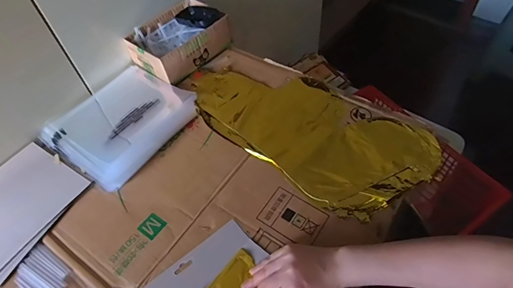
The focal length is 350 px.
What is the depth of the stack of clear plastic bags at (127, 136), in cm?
66.1
